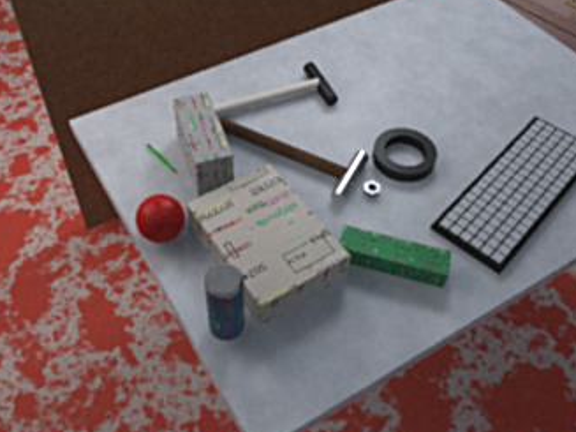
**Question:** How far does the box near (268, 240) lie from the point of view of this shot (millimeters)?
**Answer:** 973mm

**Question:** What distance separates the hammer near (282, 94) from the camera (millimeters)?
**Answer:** 1225mm

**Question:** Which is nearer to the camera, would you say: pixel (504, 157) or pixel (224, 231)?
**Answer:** pixel (224, 231)

